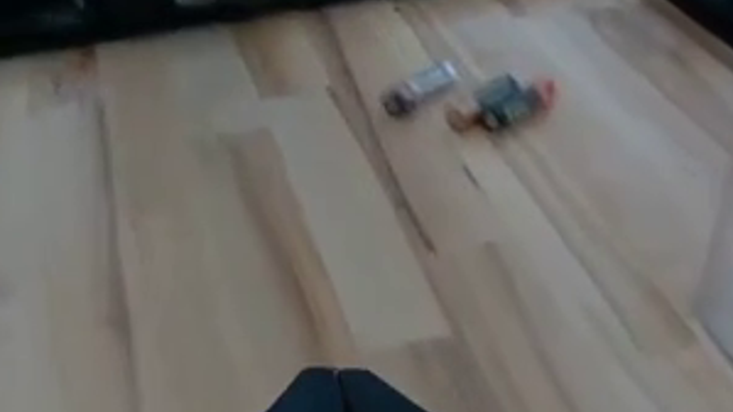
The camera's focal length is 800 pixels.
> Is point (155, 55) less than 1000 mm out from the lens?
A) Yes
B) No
A)
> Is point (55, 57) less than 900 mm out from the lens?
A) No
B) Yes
B)
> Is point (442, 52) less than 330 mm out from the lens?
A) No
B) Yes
A)
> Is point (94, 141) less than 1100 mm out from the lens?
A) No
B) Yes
B)
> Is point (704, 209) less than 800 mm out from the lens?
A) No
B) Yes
B)
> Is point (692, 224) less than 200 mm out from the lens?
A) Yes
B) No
B)
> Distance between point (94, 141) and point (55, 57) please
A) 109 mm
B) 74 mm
A)
